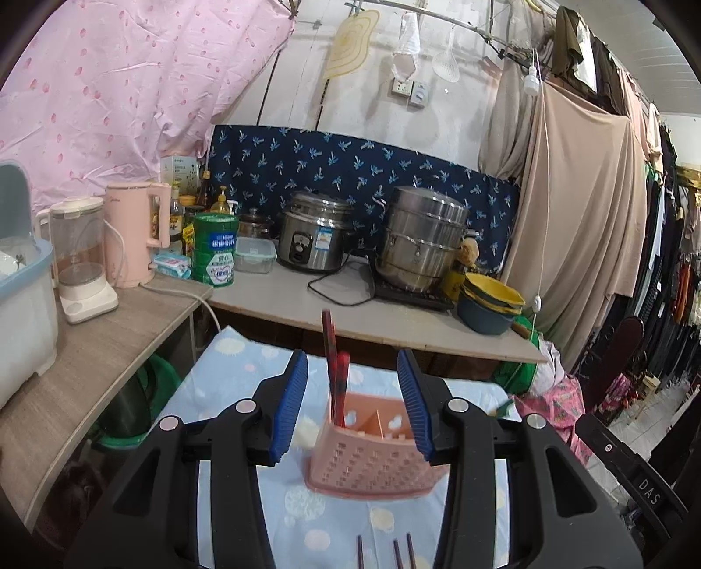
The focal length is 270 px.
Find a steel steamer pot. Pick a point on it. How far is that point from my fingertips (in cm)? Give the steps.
Where the fingertips would meet: pixel (350, 354), depth ≈ 13.1 cm
Steel steamer pot: pixel (424, 222), depth ≈ 76.8 cm
Forward = object depth − fingertip depth = 76.8 − 13.1 = 63.7 cm
Right of the fingertips ≈ 21.8 cm
Down from the fingertips ≈ -21.9 cm
Straight-line distance = √(forward² + right² + down²) = √(63.7² + 21.8² + (-21.9)²) = 70.8 cm
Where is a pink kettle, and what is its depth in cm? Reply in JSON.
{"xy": [132, 210], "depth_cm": 43.0}
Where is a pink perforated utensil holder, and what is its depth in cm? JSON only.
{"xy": [371, 459], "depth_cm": 24.1}
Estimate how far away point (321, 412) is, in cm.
40.5
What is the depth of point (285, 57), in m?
0.925
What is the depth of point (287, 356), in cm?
51.9
